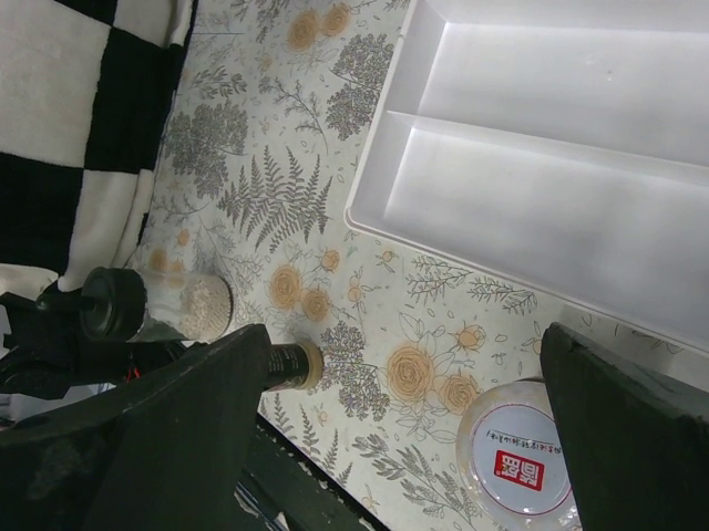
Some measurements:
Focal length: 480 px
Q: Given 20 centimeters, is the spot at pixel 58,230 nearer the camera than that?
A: No.
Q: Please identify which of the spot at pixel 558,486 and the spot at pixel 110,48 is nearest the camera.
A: The spot at pixel 558,486.
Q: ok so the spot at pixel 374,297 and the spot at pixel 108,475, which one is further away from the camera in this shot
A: The spot at pixel 374,297.
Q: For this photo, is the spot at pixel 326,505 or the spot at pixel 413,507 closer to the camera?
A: The spot at pixel 413,507.
